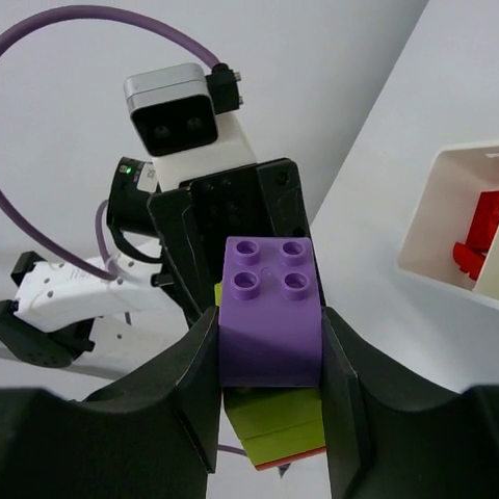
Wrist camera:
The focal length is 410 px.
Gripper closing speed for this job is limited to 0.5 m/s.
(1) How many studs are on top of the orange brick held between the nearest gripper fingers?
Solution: That brick is purple; it shows four studs.
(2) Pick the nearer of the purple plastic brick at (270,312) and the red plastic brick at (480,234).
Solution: The purple plastic brick.
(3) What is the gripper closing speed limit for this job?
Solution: 0.5 m/s
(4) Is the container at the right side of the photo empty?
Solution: No, there are red pieces in it.
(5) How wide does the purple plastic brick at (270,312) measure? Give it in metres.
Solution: 0.030 metres.
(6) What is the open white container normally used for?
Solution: It is used for holding and storing small items.
